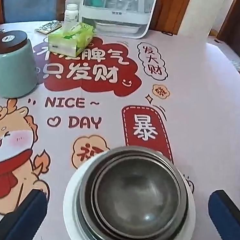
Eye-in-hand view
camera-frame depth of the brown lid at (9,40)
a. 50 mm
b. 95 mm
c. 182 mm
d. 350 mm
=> d
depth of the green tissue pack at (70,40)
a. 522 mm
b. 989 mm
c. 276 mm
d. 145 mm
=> a
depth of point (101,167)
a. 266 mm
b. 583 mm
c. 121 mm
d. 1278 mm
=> a
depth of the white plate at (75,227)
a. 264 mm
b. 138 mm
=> a
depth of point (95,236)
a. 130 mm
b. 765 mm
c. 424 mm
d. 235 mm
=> d
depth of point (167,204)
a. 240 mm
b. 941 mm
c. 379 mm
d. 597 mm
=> a
